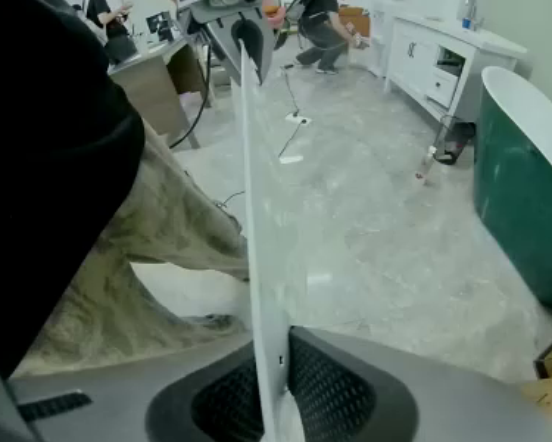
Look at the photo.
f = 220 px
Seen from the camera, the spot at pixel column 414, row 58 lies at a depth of 54.5 in.
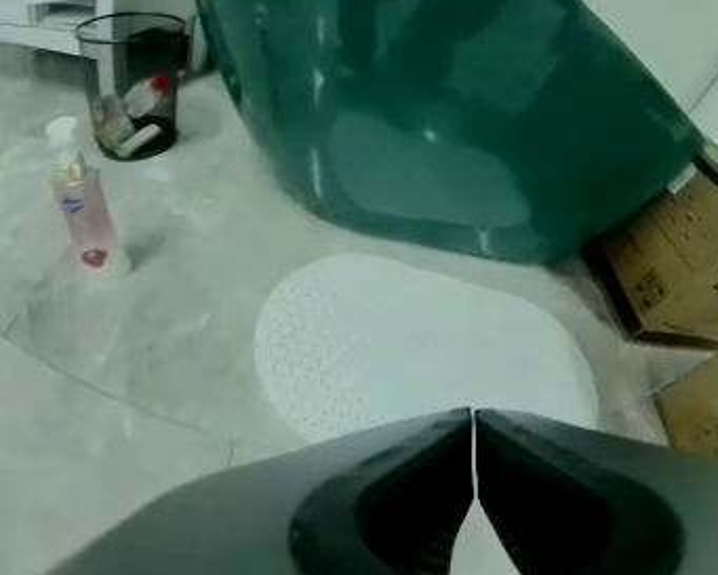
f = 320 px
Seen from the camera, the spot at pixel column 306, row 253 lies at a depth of 25.2 in.
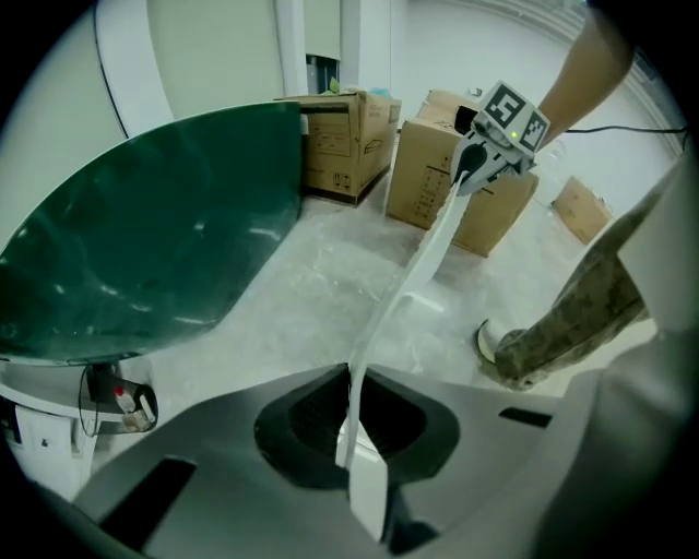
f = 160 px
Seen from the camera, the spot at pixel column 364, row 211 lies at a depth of 34.5 in.
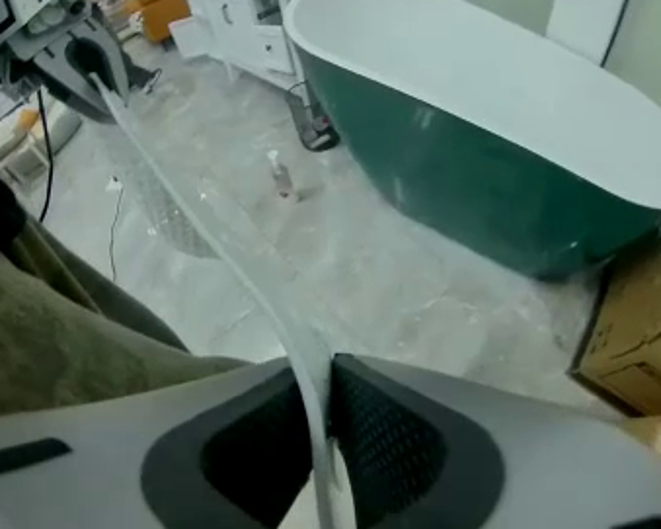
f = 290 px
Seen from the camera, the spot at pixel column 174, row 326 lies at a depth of 41.2 in.
